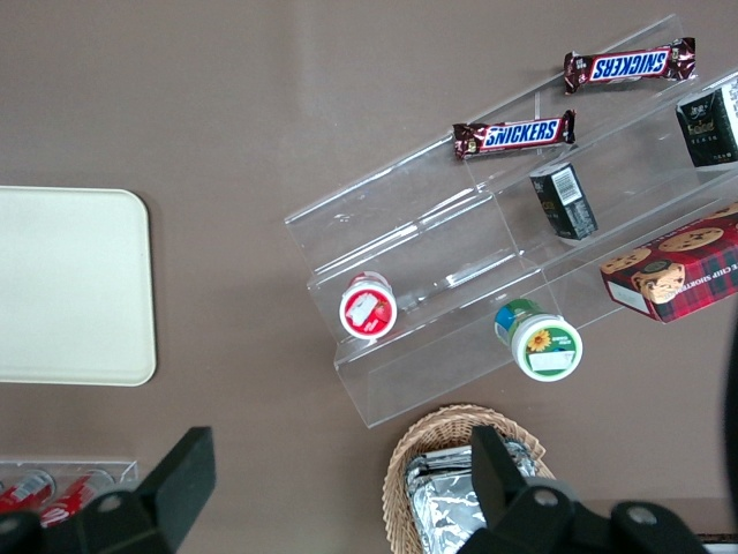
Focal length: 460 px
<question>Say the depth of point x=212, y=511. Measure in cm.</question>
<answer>roughly 64.3 centimetres</answer>
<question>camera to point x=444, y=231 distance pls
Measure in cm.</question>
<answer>roughly 56.8 centimetres</answer>
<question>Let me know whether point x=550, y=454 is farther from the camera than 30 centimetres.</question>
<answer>yes</answer>
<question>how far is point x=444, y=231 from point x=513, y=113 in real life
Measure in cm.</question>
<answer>roughly 15.9 centimetres</answer>
